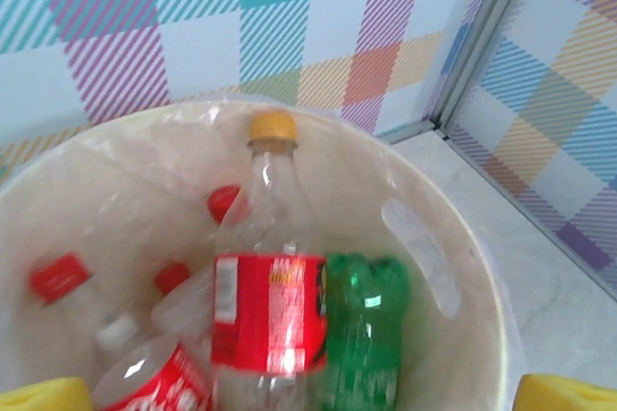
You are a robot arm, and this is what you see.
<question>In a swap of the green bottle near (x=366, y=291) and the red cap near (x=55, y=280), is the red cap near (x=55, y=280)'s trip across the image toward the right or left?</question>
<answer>right</answer>
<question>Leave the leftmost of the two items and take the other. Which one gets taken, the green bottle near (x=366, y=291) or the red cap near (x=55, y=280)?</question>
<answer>the green bottle</answer>
